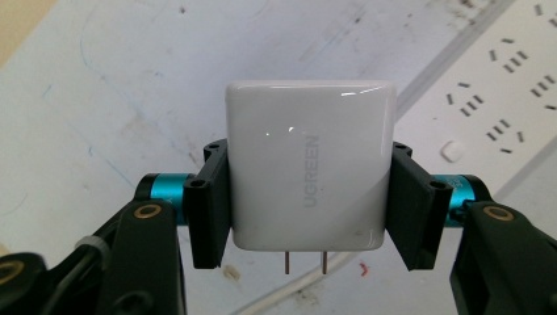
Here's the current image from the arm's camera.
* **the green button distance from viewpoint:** not in the image
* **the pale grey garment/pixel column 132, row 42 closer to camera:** not in view
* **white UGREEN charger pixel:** column 309, row 168
